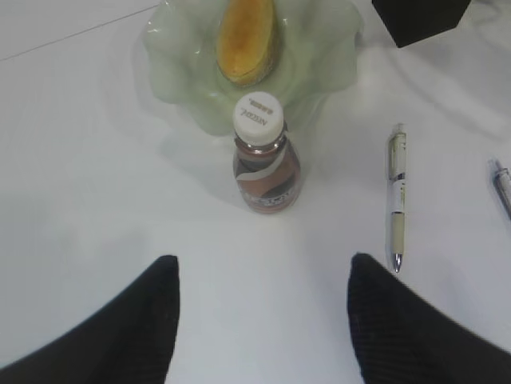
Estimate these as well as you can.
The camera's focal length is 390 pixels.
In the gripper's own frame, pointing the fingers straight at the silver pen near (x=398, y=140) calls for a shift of 13.9cm right and 3.4cm down.
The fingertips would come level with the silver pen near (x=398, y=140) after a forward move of 28.5cm.
